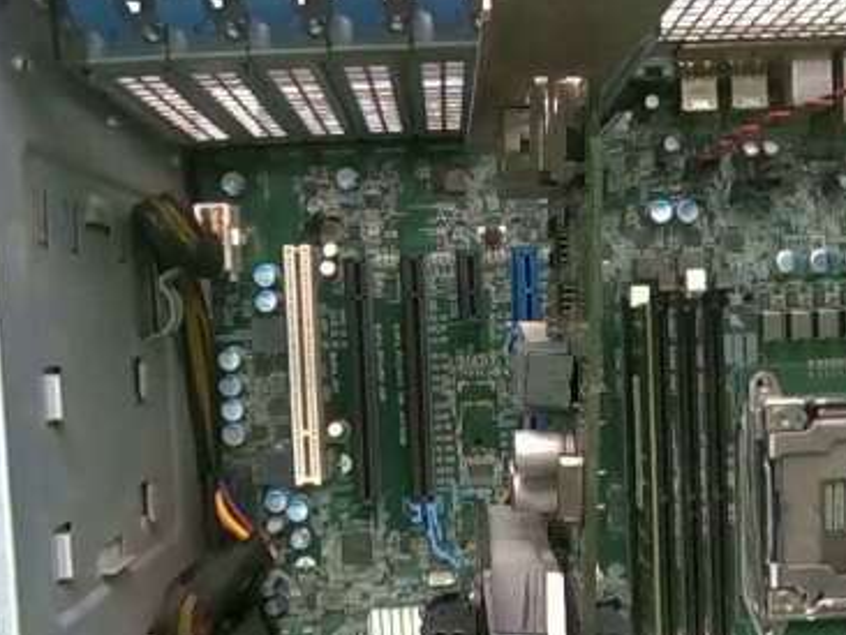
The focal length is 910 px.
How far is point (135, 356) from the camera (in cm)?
27.7
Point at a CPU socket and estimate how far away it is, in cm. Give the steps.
Position in the image: (840, 472)
Endpoints: (834, 397), (845, 618)
Span in the image = sqrt((845 - 834)**2 + (618 - 397)**2) = 221 px
True span ~ 8.4 cm
Distance = focal length * true span / span in the image = 910 * 8.4 / 221 = 34.6 cm
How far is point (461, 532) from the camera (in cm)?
33.9
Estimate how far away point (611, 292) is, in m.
0.337
